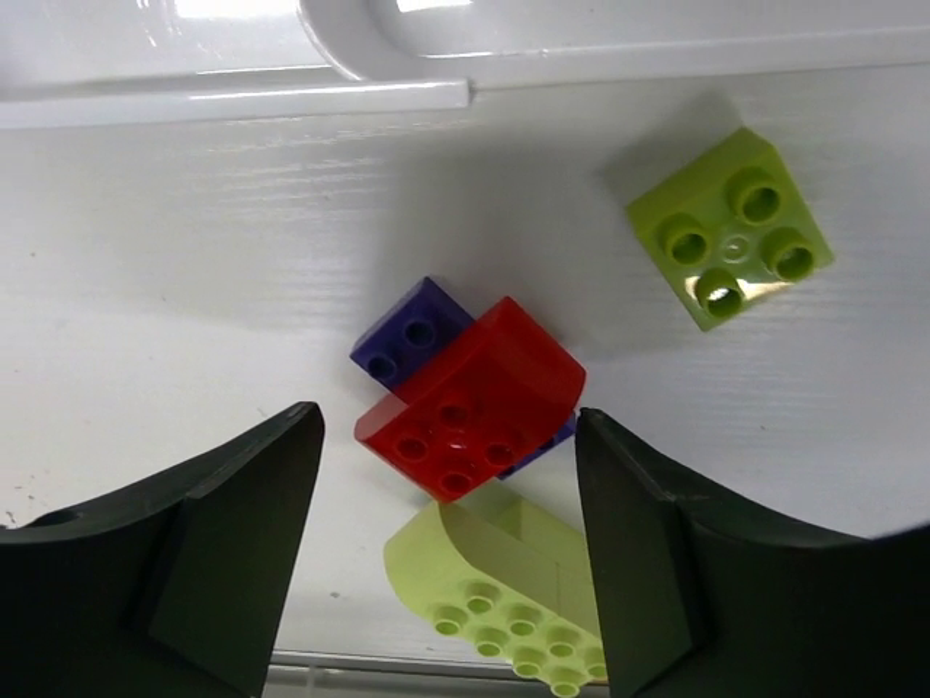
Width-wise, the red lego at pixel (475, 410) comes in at 33 millimeters.
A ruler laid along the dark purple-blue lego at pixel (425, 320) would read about 30 millimeters.
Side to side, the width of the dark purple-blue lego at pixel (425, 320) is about 17 millimeters.
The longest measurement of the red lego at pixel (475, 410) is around 54 millimeters.
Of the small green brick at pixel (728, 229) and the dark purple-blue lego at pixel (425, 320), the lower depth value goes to the small green brick.
